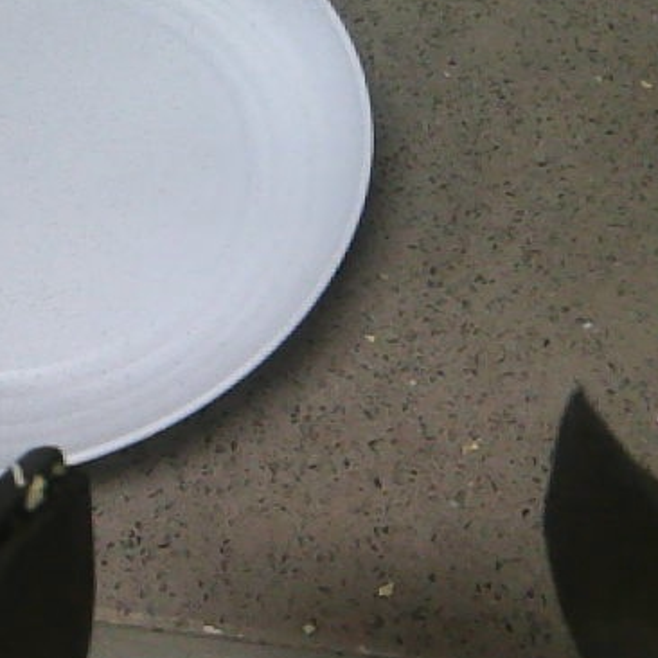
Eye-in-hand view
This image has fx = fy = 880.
find the forward offset of the plate at (47,112) from the fingertips along the tool axis
Answer in centimetres.
20.4 cm.
Where does the plate at (47,112) sit laterally compared with the fingertips? Answer in centimetres.
9.0 cm left.
